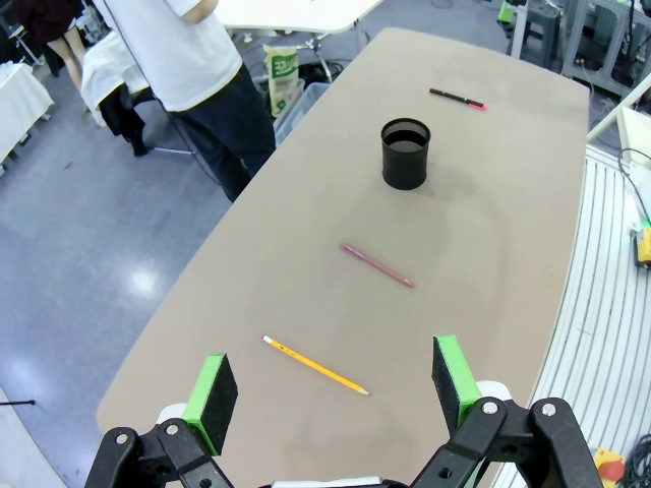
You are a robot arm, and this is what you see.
In this image, pixel (166, 103) is behind pixel (454, 196) by roughly 44.7 cm.
Taking depth into account, pixel (73, 39) and pixel (273, 208) are 308.8 cm apart.
Along the camera's viewing axis, pixel (80, 147) is 252.0 cm out.
Along the camera's viewing axis, pixel (73, 39) is 220.8 cm out.
From where the picture was taken, pixel (496, 281) is about 54.5 cm away.
